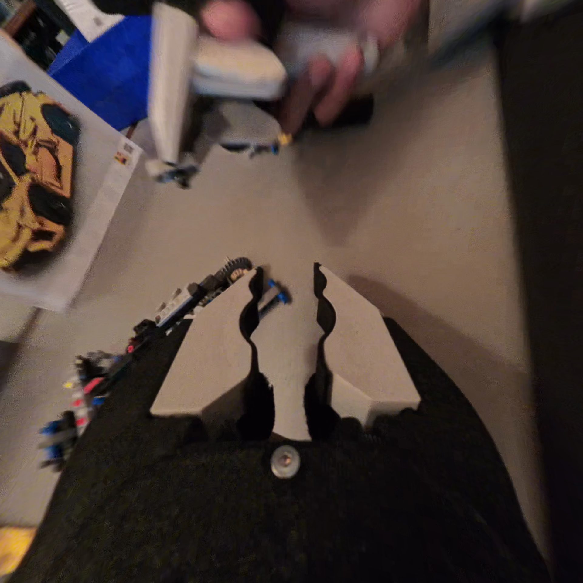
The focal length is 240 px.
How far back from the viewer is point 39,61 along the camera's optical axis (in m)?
1.39

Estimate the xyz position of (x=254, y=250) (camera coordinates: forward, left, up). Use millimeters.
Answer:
(218, 33, 37)

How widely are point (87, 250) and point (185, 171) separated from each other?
11.47 inches

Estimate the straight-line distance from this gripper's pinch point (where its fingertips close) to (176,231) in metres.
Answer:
0.18

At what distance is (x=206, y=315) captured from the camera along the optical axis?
0.10 metres

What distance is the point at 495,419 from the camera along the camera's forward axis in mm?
118

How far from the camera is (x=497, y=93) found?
0.17 m

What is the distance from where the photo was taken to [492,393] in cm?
12.1

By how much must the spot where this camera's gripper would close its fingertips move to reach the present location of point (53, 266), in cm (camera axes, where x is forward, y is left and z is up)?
(13.7, 28.2, 1.5)

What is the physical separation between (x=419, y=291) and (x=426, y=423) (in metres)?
0.11

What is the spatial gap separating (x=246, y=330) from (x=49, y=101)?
1.392 ft

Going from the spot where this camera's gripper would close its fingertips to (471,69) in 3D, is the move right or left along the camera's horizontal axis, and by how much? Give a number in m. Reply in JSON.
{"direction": "right", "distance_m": 0.140}

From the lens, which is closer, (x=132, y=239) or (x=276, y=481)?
(x=276, y=481)

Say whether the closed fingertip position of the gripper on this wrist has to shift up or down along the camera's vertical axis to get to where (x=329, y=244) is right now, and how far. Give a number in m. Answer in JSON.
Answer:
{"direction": "up", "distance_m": 0.022}

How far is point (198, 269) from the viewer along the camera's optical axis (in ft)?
0.78

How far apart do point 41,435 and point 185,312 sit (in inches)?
8.55

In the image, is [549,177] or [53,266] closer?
[549,177]

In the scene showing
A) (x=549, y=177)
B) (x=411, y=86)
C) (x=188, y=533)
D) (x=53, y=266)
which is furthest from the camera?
(x=53, y=266)

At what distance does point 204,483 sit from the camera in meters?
0.05

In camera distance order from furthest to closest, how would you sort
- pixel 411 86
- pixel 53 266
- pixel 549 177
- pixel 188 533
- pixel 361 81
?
pixel 53 266 > pixel 361 81 > pixel 411 86 > pixel 549 177 > pixel 188 533

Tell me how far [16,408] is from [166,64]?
1.220 ft

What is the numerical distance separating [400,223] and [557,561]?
0.566 ft

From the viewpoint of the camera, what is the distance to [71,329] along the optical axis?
11.22 inches

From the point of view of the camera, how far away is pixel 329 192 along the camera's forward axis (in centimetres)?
20.6

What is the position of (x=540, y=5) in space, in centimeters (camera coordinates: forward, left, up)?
(15.0, -15.3, 17.6)

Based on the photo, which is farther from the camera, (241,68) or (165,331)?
(165,331)

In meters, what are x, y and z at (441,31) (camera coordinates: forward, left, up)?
(0.163, -0.100, 0.174)
